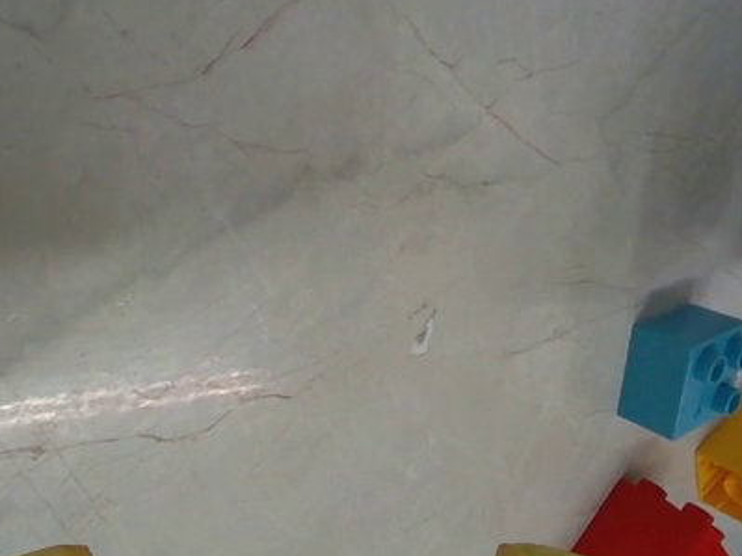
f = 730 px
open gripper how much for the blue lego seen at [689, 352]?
about 3.6 cm
